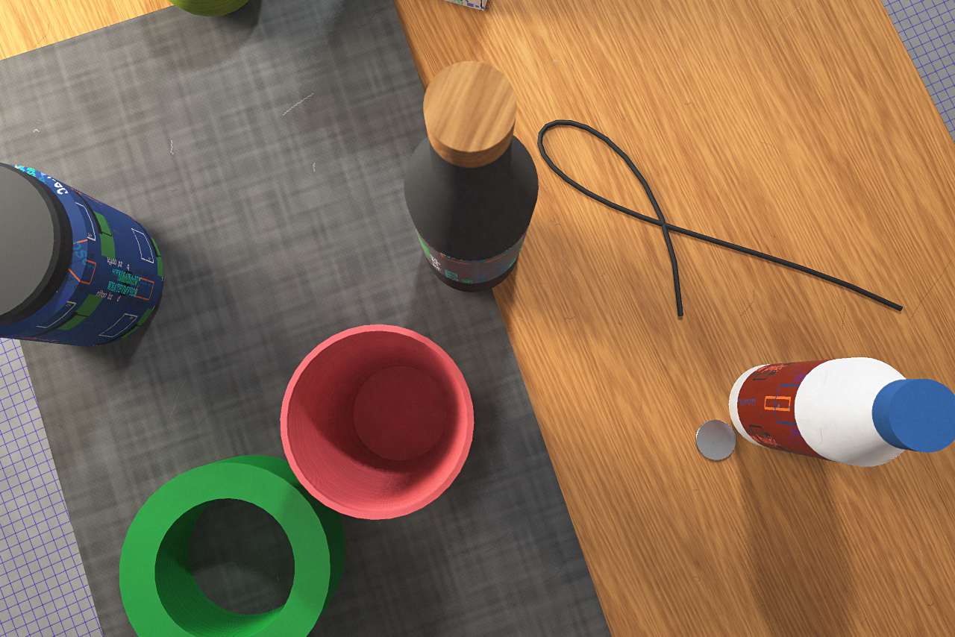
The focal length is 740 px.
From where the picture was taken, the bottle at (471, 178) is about 10.4 inches away.
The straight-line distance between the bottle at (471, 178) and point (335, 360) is 5.9 inches.
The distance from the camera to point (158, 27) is 18.8 inches.
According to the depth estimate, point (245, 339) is 18.1 inches from the camera.
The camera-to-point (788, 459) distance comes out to 18.0 inches.
